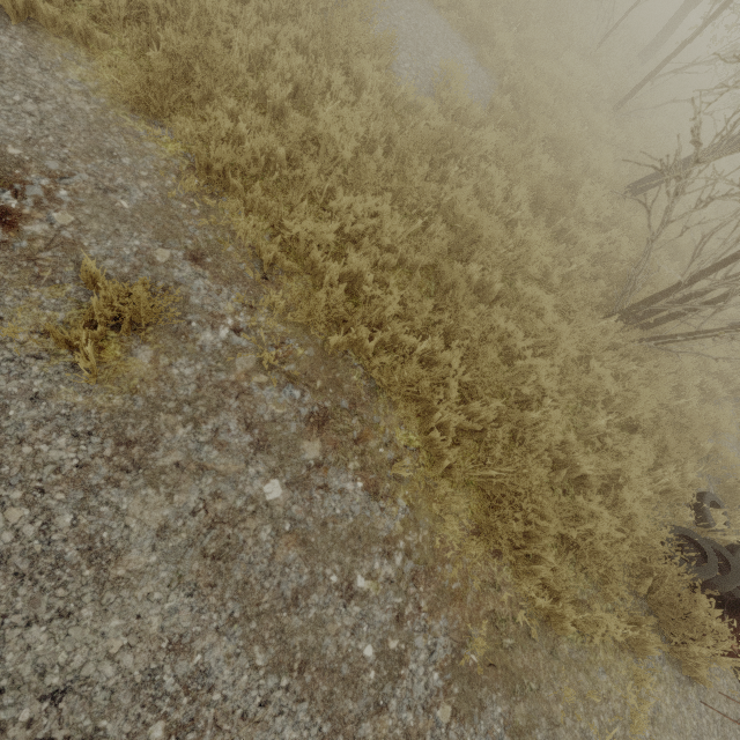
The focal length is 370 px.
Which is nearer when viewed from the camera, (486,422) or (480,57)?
(486,422)

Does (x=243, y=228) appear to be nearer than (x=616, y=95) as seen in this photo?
Yes

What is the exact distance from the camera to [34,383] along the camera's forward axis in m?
2.52

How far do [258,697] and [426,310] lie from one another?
338 centimetres

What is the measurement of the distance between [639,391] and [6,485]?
6396mm

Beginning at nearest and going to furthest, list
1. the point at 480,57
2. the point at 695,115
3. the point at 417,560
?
1. the point at 417,560
2. the point at 695,115
3. the point at 480,57

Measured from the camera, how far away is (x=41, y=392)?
2.52m

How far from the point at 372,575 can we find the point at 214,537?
4.32 feet

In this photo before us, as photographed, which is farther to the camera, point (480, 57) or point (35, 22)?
point (480, 57)

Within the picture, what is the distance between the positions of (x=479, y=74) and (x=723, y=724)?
1055 centimetres

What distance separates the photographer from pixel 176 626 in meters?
2.41

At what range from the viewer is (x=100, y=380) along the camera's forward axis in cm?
270

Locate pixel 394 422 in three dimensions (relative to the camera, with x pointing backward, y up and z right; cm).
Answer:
(-370, -53, 25)

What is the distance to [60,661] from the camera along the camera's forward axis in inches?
83.7

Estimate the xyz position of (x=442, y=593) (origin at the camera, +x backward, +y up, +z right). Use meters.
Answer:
(-3.30, -1.99, 0.64)

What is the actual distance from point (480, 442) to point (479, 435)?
0.47 ft

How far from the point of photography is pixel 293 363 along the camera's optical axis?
3430mm

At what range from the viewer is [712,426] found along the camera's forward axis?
231 inches

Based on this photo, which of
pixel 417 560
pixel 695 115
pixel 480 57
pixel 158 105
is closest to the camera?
pixel 417 560

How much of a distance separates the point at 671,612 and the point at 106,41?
8.19m

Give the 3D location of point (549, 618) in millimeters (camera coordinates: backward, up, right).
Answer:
(-3658, -2452, 1778)

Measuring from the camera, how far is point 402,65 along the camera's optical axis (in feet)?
20.5

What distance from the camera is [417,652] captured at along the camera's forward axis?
303 cm
